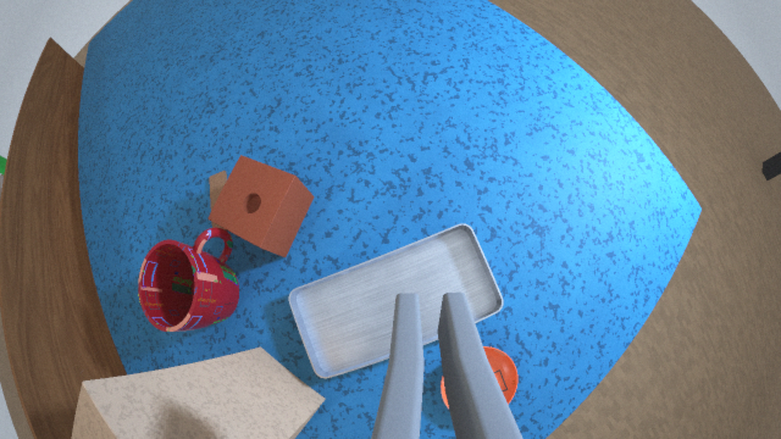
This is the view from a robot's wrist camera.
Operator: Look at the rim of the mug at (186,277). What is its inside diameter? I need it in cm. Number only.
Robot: 8.3
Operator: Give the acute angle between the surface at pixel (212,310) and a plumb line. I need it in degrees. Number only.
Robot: 3
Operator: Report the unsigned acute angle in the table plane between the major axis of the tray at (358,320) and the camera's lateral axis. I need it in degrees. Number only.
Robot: 21
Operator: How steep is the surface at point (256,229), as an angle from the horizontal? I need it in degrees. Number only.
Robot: 0
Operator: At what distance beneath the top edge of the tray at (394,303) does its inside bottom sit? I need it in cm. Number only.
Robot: 1.8
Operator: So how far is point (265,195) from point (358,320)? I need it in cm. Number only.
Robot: 15.7
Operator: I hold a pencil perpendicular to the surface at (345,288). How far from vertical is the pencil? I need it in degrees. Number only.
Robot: 0
